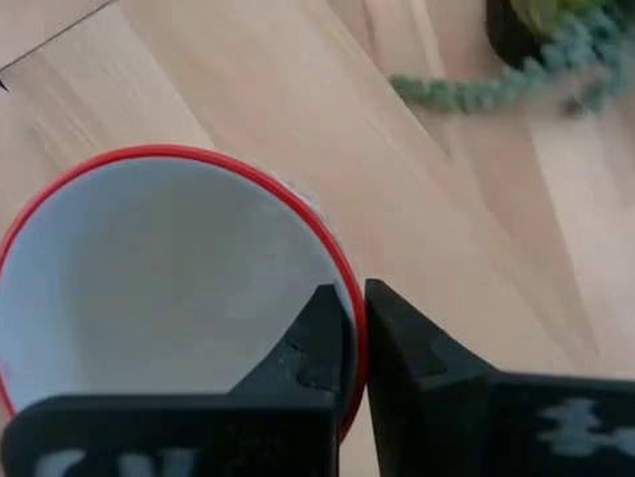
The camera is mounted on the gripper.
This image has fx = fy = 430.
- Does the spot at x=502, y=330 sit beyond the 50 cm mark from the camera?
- no
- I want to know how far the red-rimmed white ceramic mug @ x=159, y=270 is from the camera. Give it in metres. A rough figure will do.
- I'd say 0.11 m.
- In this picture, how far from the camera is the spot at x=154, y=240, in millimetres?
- Looks like 107 mm.
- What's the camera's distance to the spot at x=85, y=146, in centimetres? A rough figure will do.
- Depth: 27 cm.
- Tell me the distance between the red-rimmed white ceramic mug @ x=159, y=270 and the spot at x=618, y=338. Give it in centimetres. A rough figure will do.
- The distance is about 32 cm.
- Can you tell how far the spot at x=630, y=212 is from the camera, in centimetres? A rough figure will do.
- Somewhere near 31 cm.
